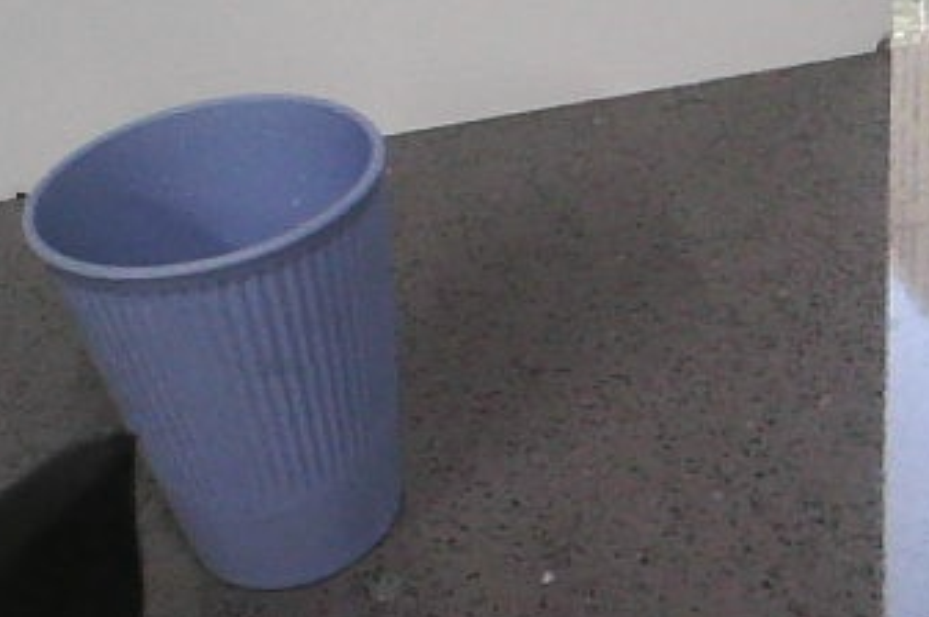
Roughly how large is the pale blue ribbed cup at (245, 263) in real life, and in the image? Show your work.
True span ~ 12.1 cm
Opposite edges: (165, 115), (388, 530)
Span in the image = sqrt((388 - 165)**2 + (530 - 115)**2) = 471 px
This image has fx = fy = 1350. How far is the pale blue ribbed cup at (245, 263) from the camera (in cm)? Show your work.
Depth = focal length * true span / span in the image = 1350 * 12.1 / 471 = 34.7 cm
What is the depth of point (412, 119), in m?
0.555
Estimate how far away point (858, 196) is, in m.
0.479
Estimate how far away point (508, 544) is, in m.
0.348
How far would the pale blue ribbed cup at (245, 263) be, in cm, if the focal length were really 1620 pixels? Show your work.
Depth = focal length * true span / span in the image = 1620 * 12.1 / 471 = 41.6 cm
